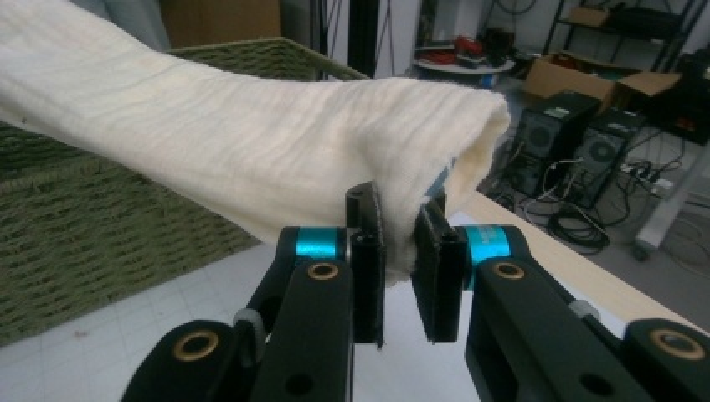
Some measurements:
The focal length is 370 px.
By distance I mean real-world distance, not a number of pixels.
Point (590, 247) and point (538, 52) are 2.17 m apart.
Point (514, 76) and point (154, 203) are 3.16 m apart.
Point (506, 24) and point (275, 41) are 3.14 m apart.
In this image, the depth of point (538, 52) is roughly 2.93 m.
